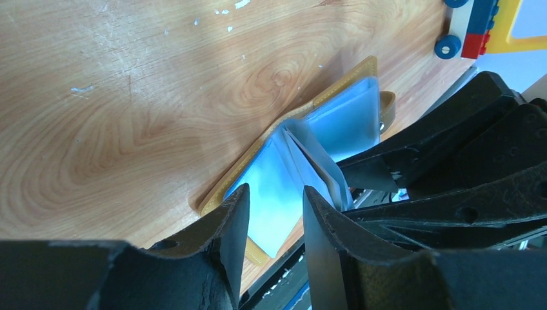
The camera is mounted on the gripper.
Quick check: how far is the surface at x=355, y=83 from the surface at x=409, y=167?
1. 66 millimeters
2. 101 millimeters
1.
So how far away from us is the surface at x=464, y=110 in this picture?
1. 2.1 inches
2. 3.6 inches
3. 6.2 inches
3.
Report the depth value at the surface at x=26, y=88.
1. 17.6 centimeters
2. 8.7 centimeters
2.
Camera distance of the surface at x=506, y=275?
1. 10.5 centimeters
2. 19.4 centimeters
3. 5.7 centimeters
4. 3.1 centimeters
4.
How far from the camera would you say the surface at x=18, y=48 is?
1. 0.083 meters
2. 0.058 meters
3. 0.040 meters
1.
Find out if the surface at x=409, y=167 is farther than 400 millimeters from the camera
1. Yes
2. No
2.
